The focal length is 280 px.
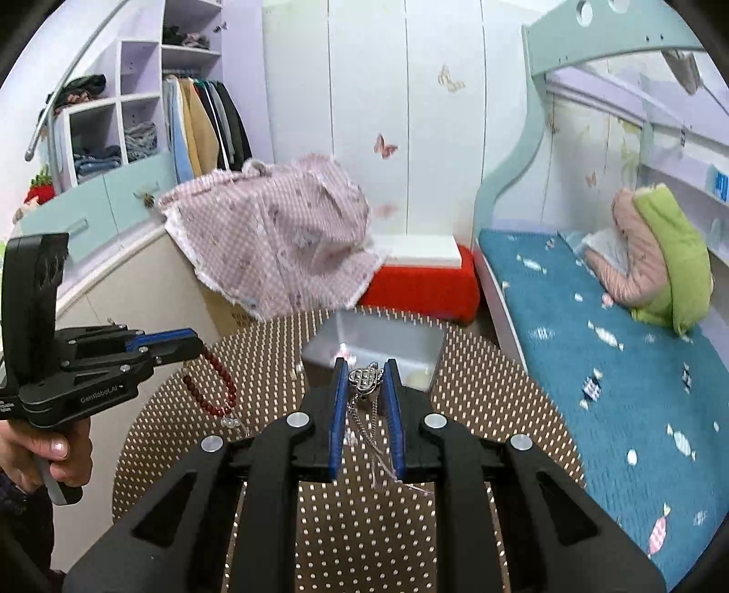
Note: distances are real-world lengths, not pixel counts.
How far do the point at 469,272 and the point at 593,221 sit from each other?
963 millimetres

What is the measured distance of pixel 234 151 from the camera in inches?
46.37

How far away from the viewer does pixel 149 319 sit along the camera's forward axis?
800mm

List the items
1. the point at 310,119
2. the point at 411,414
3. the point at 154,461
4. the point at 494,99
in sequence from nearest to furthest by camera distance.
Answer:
the point at 411,414, the point at 154,461, the point at 494,99, the point at 310,119

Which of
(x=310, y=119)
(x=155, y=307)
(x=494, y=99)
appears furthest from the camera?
(x=310, y=119)

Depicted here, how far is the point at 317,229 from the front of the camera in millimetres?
1043

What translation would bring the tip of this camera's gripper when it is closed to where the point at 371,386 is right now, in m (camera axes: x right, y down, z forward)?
(0.003, 0.009, 0.010)

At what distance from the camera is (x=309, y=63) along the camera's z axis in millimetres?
1075

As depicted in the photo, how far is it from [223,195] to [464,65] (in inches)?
50.24

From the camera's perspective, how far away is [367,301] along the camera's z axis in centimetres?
141.5

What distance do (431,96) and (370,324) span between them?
52.27 inches

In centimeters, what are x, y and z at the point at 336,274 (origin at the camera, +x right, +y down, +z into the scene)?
(-12.8, -10.5, 130.0)

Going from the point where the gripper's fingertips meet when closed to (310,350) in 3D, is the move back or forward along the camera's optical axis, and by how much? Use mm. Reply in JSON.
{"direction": "forward", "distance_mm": 173}

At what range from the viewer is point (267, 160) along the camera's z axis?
53.31 inches

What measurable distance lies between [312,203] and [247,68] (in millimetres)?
966

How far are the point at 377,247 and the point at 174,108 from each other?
1.212 meters

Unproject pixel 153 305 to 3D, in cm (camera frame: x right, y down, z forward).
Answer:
(-77.2, 3.1, 82.2)

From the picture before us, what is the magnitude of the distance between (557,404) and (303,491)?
0.638m

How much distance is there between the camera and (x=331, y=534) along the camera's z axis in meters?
0.185

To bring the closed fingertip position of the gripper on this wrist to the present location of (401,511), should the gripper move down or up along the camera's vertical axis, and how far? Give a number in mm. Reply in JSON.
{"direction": "down", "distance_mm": 161}

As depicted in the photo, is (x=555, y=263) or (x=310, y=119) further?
(x=310, y=119)

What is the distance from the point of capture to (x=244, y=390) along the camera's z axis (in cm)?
33.3

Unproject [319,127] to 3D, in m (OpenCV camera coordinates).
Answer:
(-0.236, -0.897, 1.285)

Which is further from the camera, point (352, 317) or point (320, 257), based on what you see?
point (320, 257)

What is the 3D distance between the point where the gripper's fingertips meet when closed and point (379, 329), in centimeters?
22.1

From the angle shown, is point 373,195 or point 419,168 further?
point 373,195

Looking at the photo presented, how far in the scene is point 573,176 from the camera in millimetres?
1152
